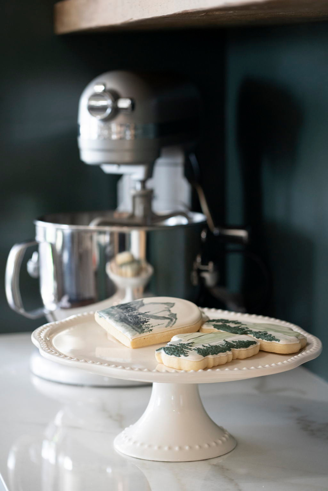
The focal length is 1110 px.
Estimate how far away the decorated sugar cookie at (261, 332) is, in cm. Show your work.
Edge pixels: (201, 326), (306, 344)
Physical size ~ 9.8 cm
Apparent size = sqrt((306 - 201)**2 + (344 - 326)**2) = 107 px
Depth = focal length * physical size / apparent size = 1110 * 9.8 / 107 = 101.7 cm
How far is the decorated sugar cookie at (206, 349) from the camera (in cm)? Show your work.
Edge pixels: (155, 356), (259, 345)
Physical size ~ 9.1 cm
Apparent size = sqrt((259 - 155)**2 + (356 - 345)**2) = 105 px
Depth = focal length * physical size / apparent size = 1110 * 9.1 / 105 = 96.2 cm
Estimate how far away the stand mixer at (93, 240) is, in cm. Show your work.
Edge pixels: (187, 84), (51, 380)
Physical size ~ 37.6 cm
Apparent size = sqrt((187 - 51)**2 + (380 - 84)**2) = 326 px
Depth = focal length * physical size / apparent size = 1110 * 37.6 / 326 = 128.0 cm
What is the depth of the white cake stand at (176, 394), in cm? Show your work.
Edge pixels: (39, 352), (322, 343)
Physical size ~ 26.6 cm
Apparent size = sqrt((322 - 39)**2 + (352 - 343)**2) = 283 px
Depth = focal length * physical size / apparent size = 1110 * 26.6 / 283 = 104.3 cm
